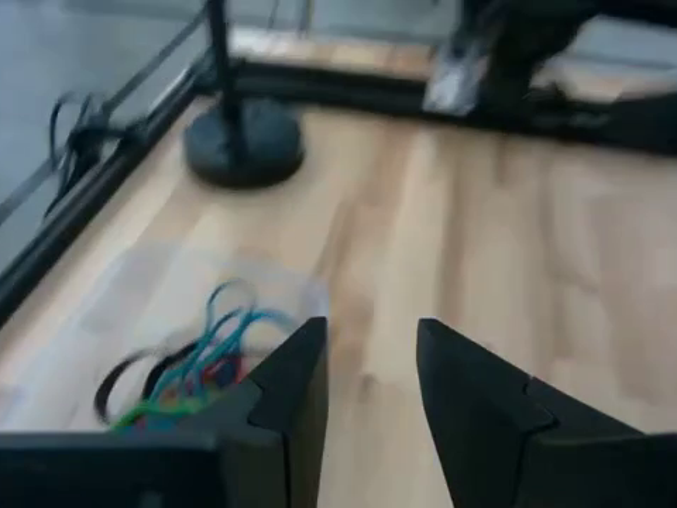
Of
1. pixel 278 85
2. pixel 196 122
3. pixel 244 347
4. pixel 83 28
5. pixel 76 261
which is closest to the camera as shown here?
pixel 244 347

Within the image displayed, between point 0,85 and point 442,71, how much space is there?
252.5 centimetres

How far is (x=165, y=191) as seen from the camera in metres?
0.445

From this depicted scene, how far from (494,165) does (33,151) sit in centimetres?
204.1

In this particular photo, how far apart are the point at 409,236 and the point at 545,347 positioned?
143mm

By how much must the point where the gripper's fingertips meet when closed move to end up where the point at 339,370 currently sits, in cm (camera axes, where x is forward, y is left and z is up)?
(21.2, 0.8, -6.2)

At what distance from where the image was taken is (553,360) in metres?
0.329

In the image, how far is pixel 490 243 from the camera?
15.98 inches

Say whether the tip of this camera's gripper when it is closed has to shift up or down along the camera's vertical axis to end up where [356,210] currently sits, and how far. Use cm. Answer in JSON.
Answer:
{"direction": "up", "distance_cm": 6.0}

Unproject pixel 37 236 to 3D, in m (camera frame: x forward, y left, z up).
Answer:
(0.383, 0.257, 0.015)

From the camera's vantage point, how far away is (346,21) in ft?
8.549

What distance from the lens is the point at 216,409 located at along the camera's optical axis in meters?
0.064

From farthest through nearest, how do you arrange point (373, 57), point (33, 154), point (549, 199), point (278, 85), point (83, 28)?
1. point (83, 28)
2. point (33, 154)
3. point (373, 57)
4. point (278, 85)
5. point (549, 199)

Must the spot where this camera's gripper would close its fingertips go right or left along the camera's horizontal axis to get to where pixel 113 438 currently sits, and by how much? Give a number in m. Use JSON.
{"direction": "left", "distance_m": 0.026}

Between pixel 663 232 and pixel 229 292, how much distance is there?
1.287 feet

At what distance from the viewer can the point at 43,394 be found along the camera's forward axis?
306 mm

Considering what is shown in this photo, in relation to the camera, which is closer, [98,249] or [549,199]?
[98,249]

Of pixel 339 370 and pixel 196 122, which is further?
pixel 196 122

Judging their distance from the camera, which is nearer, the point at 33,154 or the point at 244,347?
the point at 244,347

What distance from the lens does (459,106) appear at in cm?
51.5

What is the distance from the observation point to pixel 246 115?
489mm

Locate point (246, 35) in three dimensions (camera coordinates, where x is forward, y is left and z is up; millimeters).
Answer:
(658, 134, 315)

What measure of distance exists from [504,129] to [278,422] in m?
0.520

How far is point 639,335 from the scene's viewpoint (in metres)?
0.344

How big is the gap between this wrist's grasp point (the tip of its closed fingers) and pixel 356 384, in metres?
0.217

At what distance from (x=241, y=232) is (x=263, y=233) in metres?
0.019

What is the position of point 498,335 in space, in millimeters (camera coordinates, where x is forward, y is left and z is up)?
(343, -120, -61)
